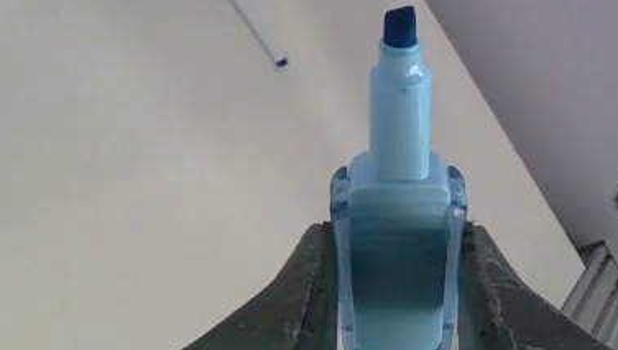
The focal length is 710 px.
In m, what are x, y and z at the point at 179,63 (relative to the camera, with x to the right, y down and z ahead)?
(-0.085, -0.076, 0.494)

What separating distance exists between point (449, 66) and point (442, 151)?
11.9 centimetres

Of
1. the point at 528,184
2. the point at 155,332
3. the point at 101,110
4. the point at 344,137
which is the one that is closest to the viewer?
the point at 155,332

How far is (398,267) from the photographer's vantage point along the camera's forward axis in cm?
13.8

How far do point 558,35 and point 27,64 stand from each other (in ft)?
1.76

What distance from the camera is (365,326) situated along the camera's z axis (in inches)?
5.89

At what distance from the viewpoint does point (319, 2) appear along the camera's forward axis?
626 mm

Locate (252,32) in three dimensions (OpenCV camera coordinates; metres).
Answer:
(-0.042, -0.110, 0.552)

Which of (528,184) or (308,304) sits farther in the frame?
(528,184)

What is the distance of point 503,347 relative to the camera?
83mm

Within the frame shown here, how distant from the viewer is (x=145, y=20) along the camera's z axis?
0.49m

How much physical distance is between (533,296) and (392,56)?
0.04 metres

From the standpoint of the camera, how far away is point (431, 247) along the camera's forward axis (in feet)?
0.44

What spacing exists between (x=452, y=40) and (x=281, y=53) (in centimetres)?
31.5

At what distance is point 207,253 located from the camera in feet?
1.46

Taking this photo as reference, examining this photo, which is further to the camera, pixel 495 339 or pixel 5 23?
pixel 5 23

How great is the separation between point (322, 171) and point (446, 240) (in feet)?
1.34

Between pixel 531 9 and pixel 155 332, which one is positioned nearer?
pixel 155 332

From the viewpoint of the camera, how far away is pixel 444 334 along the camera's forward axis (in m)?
0.15

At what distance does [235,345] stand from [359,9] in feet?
1.97

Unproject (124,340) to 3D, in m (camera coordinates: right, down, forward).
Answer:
(-0.095, 0.087, 0.391)

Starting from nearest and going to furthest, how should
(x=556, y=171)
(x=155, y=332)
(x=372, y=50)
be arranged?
1. (x=155, y=332)
2. (x=372, y=50)
3. (x=556, y=171)

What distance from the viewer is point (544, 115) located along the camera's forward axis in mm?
775
